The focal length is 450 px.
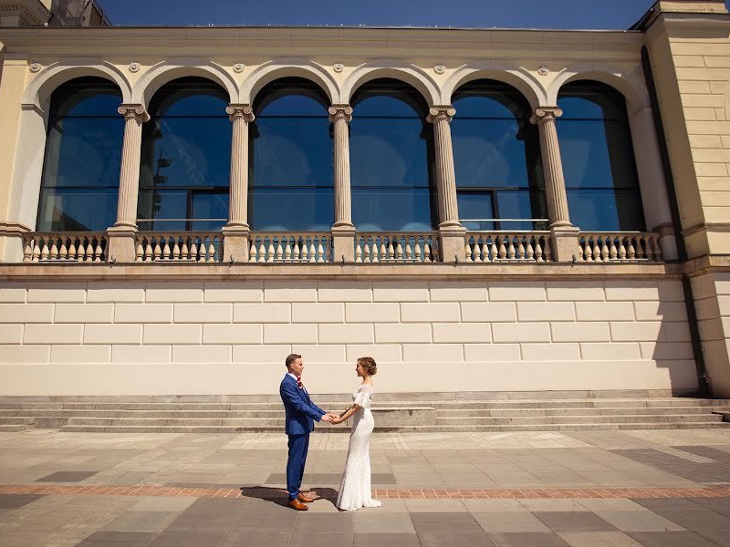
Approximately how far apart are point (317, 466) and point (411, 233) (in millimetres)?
8284

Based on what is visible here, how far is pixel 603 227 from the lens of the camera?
15.9 m

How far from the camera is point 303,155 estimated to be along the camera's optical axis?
16.2 meters

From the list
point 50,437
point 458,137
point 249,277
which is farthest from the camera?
point 458,137

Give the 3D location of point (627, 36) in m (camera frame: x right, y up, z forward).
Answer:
(9.20, 8.31, 15.97)

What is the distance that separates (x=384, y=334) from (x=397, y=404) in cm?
207

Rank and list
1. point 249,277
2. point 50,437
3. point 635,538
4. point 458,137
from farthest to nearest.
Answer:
point 458,137
point 249,277
point 50,437
point 635,538

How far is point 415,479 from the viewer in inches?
285

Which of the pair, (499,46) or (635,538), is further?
(499,46)

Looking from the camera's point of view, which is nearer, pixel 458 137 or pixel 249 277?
pixel 249 277

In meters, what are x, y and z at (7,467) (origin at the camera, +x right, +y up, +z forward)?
(-6.32, -3.43, 7.92)

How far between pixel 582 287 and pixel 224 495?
12.0m

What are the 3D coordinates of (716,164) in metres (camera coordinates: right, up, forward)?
(11.04, 3.42, 14.32)

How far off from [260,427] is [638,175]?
15.2m

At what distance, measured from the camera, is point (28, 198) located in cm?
1476

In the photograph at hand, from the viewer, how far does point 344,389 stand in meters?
13.2

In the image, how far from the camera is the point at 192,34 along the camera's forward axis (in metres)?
15.5

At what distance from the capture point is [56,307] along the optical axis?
531 inches

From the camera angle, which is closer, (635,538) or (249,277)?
(635,538)

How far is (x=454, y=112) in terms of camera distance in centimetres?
1551

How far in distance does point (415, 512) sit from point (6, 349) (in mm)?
13551

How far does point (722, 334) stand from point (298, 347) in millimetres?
12194

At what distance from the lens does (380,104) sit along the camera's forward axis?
54.6 feet
